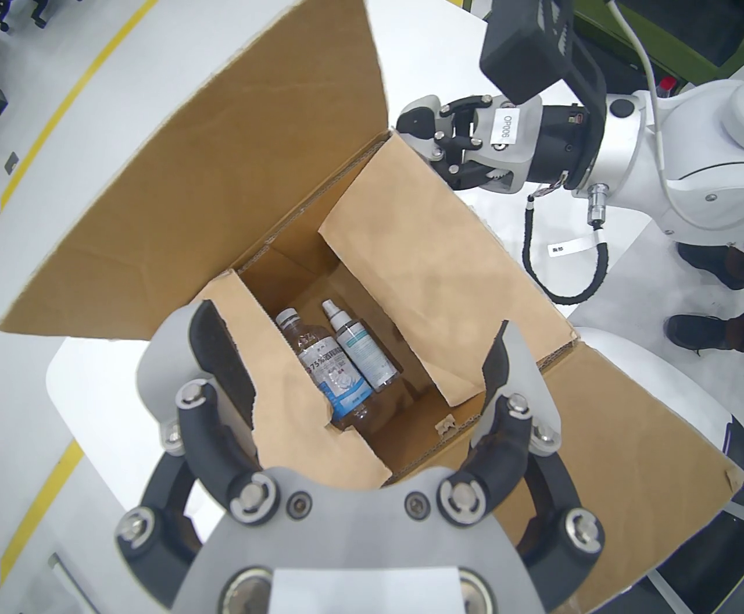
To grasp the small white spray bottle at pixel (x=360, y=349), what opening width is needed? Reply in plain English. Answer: About 1.6 inches across.
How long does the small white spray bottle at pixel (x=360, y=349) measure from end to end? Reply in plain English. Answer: I'd guess 5.5 inches.
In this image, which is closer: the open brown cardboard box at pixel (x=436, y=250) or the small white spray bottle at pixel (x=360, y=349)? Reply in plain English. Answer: The open brown cardboard box.
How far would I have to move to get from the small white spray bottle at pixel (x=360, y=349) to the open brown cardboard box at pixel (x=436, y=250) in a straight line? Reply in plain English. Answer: Approximately 6.7 inches.
